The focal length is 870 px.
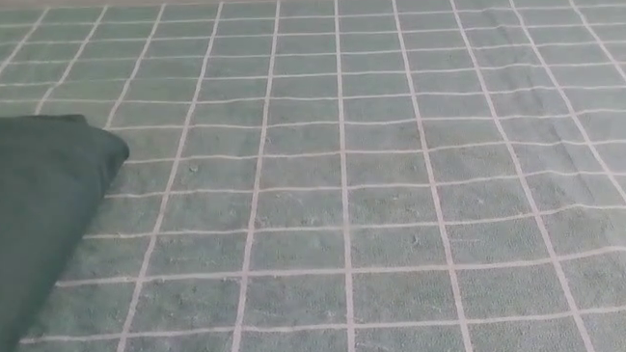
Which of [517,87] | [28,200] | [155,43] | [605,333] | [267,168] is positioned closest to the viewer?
[605,333]

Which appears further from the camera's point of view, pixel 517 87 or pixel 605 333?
pixel 517 87

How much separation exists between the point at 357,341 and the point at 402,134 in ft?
0.672

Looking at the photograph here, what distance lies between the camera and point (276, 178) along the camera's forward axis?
1.644ft

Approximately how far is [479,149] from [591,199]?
8.0 cm

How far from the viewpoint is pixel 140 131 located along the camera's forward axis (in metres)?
0.565

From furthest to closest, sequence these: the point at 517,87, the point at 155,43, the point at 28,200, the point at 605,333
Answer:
the point at 155,43 > the point at 517,87 > the point at 28,200 > the point at 605,333

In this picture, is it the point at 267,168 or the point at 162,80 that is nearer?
the point at 267,168

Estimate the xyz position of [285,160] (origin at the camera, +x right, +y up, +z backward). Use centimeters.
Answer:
(-1.6, 0.9, -52.3)

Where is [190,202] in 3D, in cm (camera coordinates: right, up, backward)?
(-6.7, -1.4, -48.3)

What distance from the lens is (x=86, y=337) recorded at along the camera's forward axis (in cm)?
38.0

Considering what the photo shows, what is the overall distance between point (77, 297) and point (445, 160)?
0.223 m

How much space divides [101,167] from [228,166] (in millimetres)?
76

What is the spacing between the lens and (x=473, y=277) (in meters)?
0.402

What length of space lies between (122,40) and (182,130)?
182mm

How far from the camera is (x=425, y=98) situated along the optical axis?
0.587 metres

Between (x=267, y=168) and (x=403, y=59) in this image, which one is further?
(x=403, y=59)

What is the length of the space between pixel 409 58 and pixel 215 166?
0.200 metres

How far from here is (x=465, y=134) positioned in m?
0.538

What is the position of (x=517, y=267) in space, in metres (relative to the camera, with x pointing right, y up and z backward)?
(0.096, -0.043, -0.406)

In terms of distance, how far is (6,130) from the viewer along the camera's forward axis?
0.469 m

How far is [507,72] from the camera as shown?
614mm

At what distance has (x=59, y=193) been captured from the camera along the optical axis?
1.433 ft
